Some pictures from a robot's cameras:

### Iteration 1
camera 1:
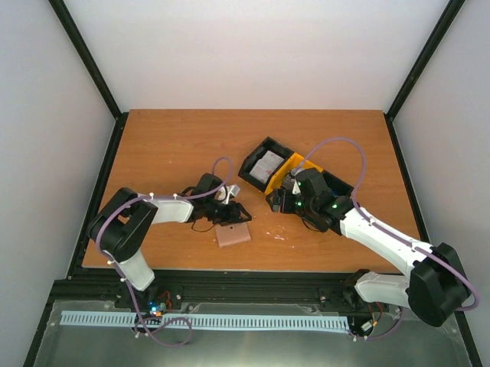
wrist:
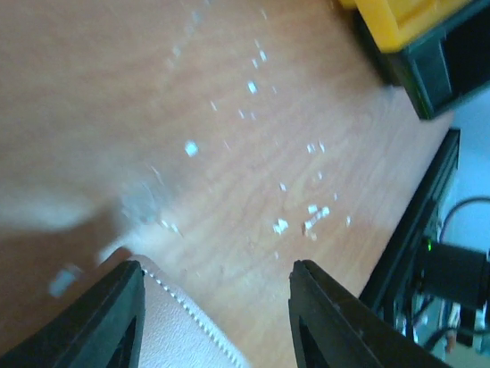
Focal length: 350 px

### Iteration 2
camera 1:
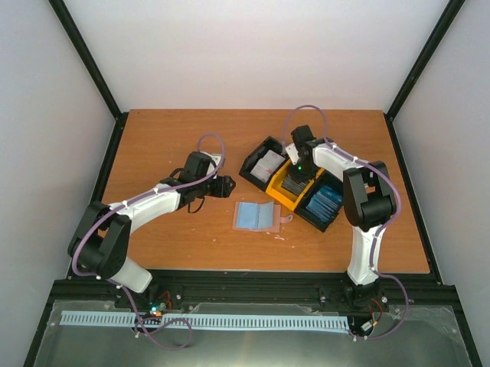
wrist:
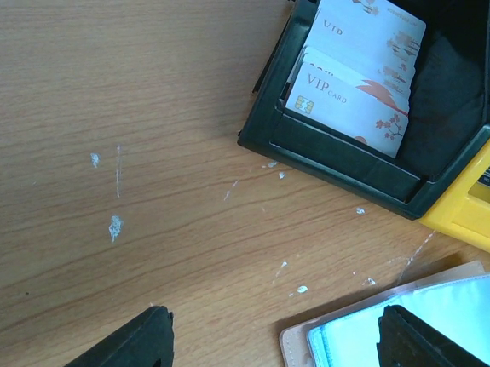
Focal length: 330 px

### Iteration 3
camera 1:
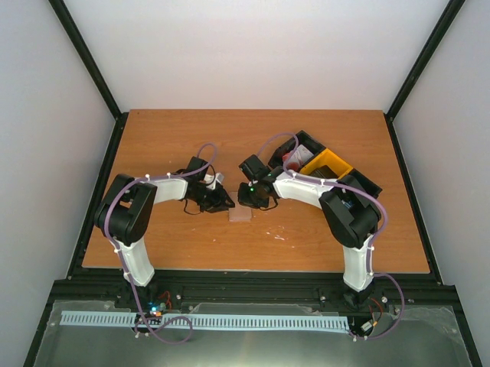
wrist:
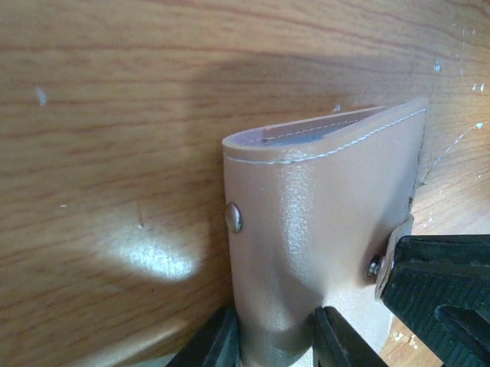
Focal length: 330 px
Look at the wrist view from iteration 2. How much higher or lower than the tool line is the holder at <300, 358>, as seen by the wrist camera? down 7.9 cm
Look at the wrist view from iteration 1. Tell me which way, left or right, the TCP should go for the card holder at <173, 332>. left
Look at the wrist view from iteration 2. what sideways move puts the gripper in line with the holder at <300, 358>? right 1.4 cm
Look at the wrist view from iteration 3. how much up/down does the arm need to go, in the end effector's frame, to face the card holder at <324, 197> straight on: up 4.2 cm
